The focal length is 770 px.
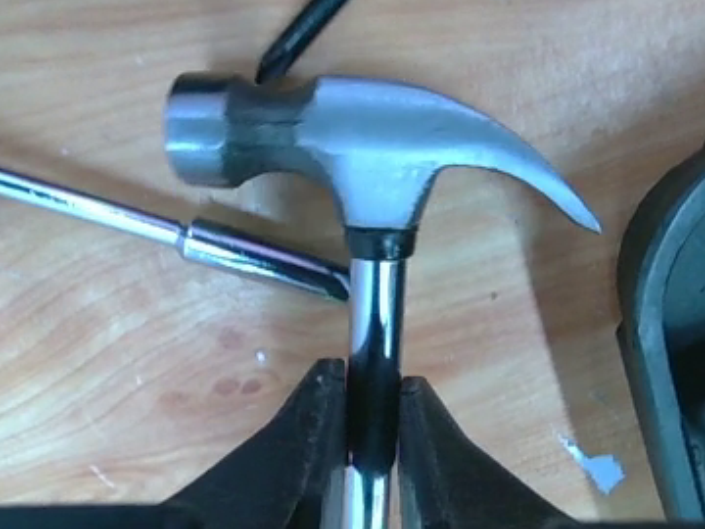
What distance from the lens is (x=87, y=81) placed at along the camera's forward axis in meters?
0.15

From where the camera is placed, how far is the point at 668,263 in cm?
11.9

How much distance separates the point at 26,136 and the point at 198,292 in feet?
0.15

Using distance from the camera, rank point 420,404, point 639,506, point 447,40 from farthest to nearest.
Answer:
point 639,506 > point 447,40 > point 420,404

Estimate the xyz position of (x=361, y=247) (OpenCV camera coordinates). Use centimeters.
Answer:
(0.2, -0.3, 13.0)

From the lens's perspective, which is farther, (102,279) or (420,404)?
(102,279)

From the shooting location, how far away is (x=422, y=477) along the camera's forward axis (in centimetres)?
9.1

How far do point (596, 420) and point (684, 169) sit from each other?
57 mm

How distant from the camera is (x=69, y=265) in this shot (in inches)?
6.21

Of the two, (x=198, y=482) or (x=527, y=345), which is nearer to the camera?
(x=198, y=482)

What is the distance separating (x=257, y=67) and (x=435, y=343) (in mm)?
66

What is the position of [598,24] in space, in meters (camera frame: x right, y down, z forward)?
(0.046, -0.045, 0.143)

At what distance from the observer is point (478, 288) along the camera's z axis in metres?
0.16

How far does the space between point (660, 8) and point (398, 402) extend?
8.8cm

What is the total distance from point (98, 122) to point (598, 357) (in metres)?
0.11

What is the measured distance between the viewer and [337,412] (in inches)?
4.66

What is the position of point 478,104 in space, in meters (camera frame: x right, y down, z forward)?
(0.024, -0.031, 0.148)

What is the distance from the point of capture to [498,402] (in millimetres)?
162

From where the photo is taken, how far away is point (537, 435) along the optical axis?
0.537ft

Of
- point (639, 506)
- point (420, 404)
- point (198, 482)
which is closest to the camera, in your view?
point (198, 482)

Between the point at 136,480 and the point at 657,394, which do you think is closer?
the point at 657,394

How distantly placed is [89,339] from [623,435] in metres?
0.12

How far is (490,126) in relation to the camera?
128 millimetres
